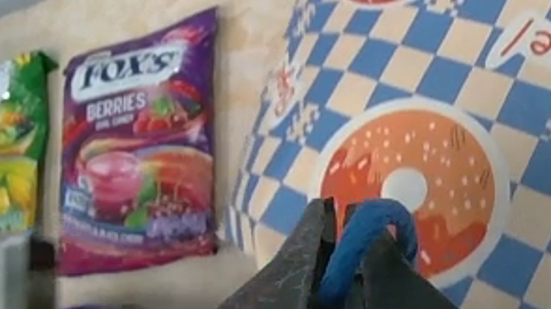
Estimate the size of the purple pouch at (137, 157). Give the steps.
Physical span: about 15.5 cm
Edges: (136, 268), (140, 37)
Apparent span = sqrt((140 - 136)^2 + (268 - 37)^2) = 231 px
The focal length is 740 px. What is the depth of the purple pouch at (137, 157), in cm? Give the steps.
Distance = focal length * physical span / apparent span = 740 * 15.5 / 231 = 49.7 cm
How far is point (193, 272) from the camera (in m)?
0.464
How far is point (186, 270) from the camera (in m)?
0.467
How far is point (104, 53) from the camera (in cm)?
51.7
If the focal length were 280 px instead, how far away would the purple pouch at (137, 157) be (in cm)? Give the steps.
Distance = focal length * physical span / apparent span = 280 * 15.5 / 231 = 18.8 cm
